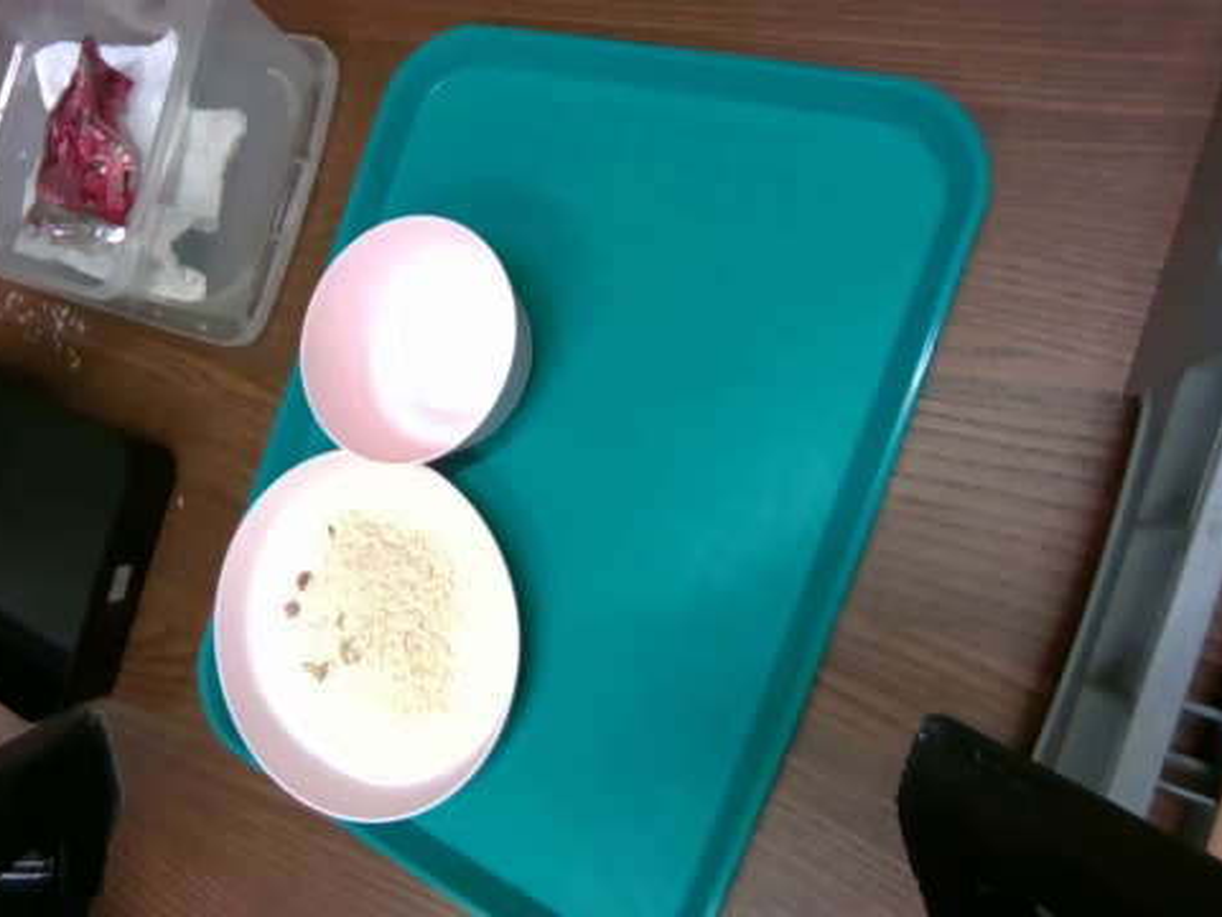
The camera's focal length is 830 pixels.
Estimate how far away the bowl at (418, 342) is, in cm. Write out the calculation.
Physical size ≈ 11.3 cm
Opposite edges: (370, 230), (449, 451)
Apparent size = √((449 - 370)² + (451 - 230)²) = 235 px
Distance from the camera = focal length × physical size / apparent size = 830 × 11.3 / 235 = 39.9 cm
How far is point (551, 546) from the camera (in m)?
0.399
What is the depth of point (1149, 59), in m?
0.314
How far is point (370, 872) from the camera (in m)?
0.425
